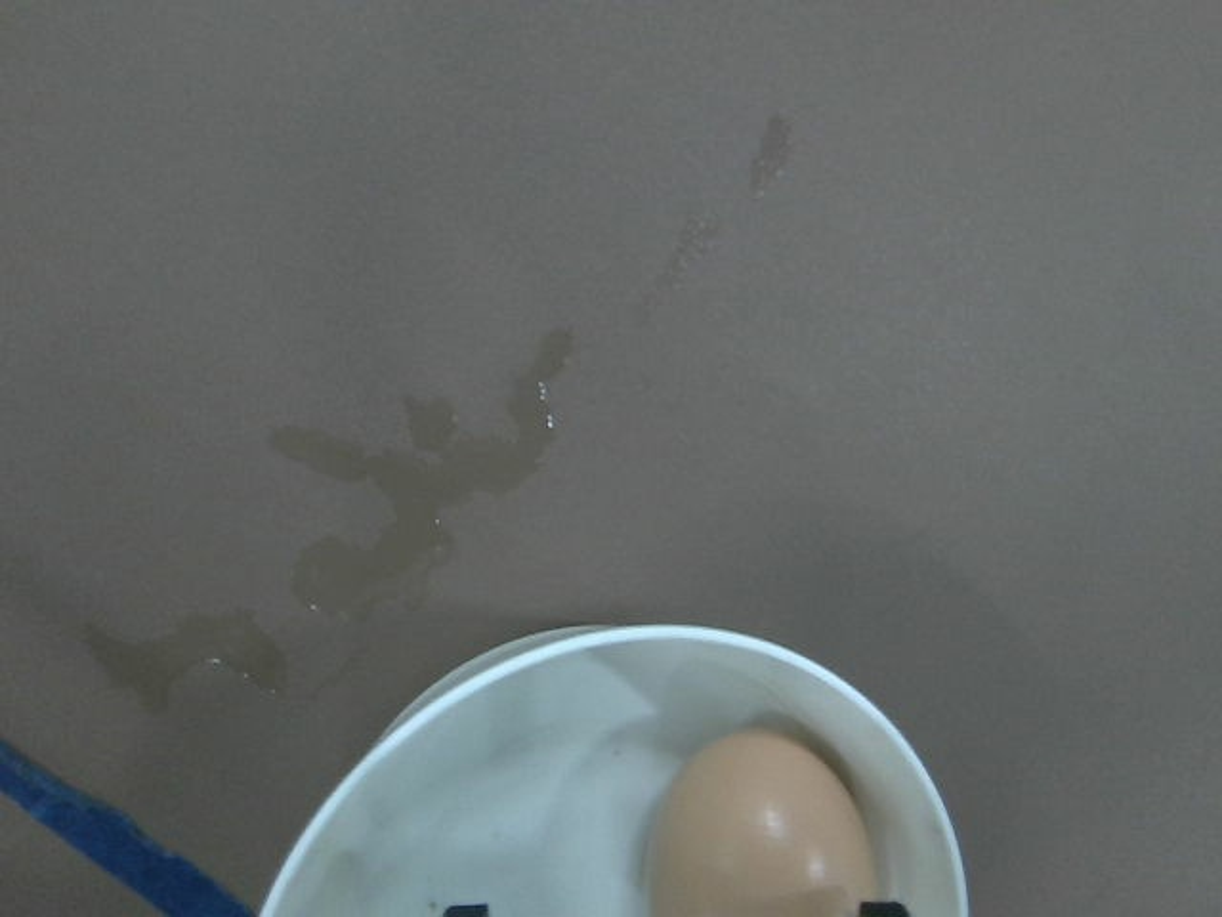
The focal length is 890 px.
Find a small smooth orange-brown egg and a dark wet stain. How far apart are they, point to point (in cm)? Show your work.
Small smooth orange-brown egg: pixel (757, 831), depth ~ 15.6 cm
Dark wet stain: pixel (226, 640), depth ~ 16.4 cm
Gap in the image plane ~ 10.2 cm
Depth gap = 16.4 - 15.6 = 0.8 cm
Straight-line distance = sqrt(gap in the image plane**2 + depth gap**2) = sqrt(10.2**2 + 0.8**2) = 10.2 cm
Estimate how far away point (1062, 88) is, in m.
0.201
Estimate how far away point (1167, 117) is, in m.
0.209
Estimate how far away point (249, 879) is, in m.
0.169
